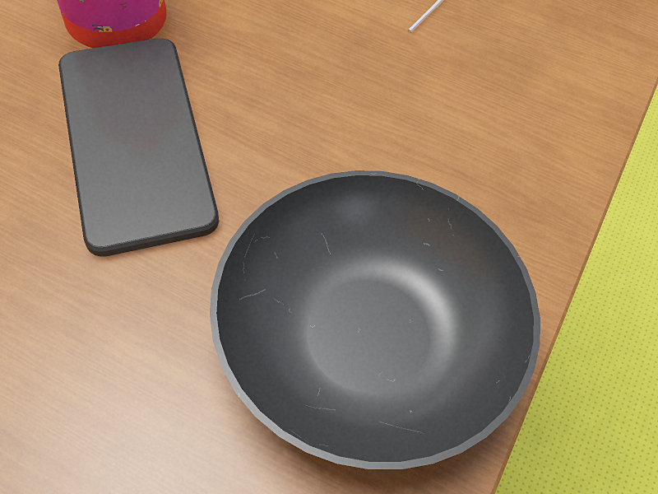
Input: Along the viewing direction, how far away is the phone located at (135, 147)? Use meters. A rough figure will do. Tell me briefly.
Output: Approximately 0.41 metres.
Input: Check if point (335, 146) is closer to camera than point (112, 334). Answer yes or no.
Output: No
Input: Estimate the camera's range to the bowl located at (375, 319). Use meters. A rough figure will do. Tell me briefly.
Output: That's 0.37 metres.
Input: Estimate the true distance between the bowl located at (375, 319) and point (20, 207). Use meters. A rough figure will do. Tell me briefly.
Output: Around 0.20 metres.
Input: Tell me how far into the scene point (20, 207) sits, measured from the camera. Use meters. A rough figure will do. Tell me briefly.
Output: The camera is 0.39 metres from point (20, 207).
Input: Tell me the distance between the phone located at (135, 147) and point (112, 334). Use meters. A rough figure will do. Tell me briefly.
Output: Looks like 0.11 metres.
